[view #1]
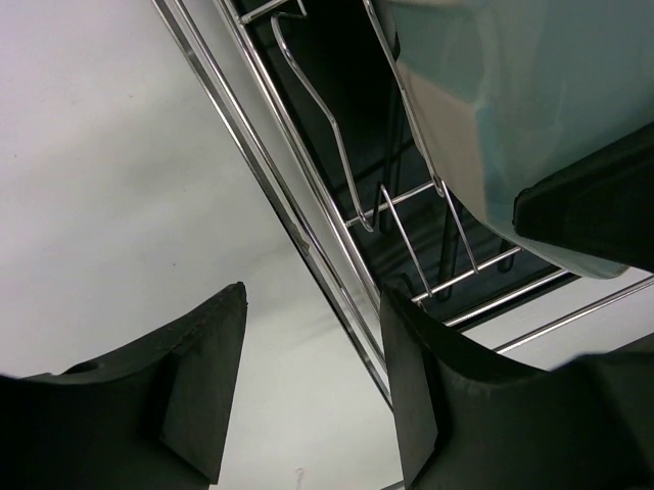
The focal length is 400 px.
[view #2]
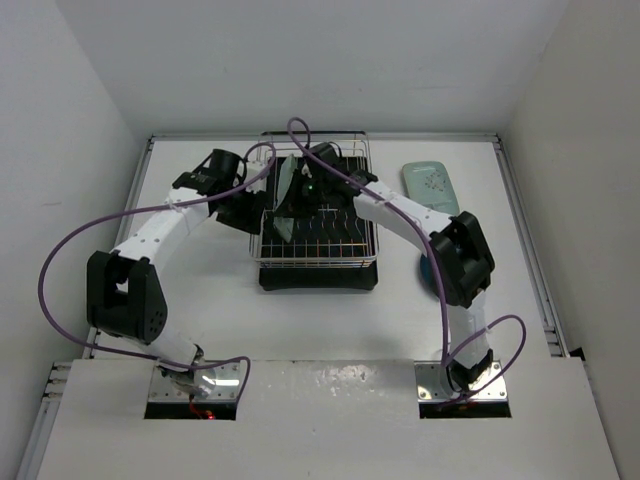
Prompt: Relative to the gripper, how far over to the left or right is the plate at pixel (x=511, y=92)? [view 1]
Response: Looks like 4.6 centimetres to the right.

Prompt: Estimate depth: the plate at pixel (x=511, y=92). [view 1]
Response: 8.7 centimetres, roughly.

